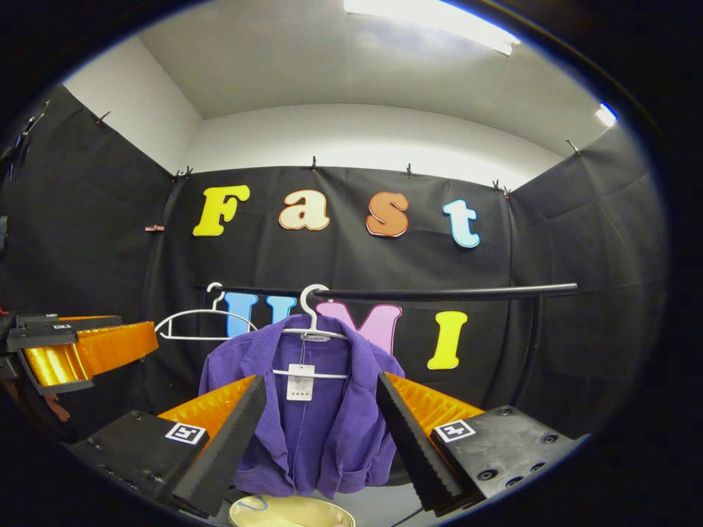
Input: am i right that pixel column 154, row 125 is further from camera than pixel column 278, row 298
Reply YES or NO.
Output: YES
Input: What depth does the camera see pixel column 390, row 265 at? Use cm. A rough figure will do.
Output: 97 centimeters
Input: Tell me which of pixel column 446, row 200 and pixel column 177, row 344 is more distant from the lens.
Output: pixel column 446, row 200
